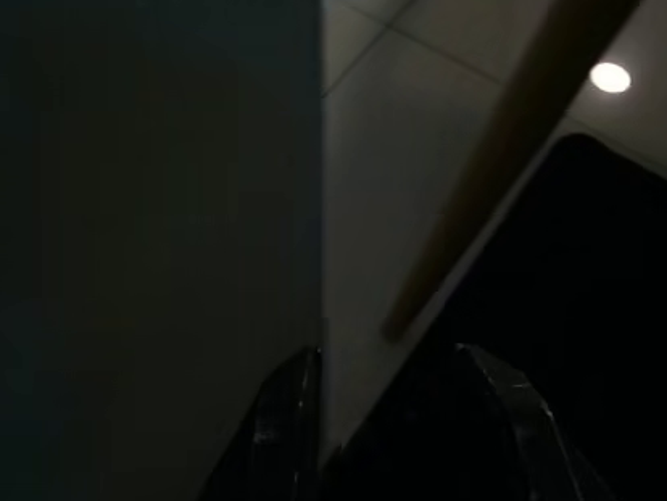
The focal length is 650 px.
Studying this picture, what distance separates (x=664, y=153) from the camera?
0.913 meters

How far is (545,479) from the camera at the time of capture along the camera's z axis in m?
0.072

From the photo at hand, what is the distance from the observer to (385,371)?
758mm

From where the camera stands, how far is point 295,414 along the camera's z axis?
0.251 ft

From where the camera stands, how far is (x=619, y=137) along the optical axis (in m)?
0.924

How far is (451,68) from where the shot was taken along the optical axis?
0.973 metres

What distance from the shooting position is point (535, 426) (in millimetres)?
79

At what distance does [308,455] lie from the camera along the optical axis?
7.9 centimetres

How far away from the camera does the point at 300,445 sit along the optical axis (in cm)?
7.7
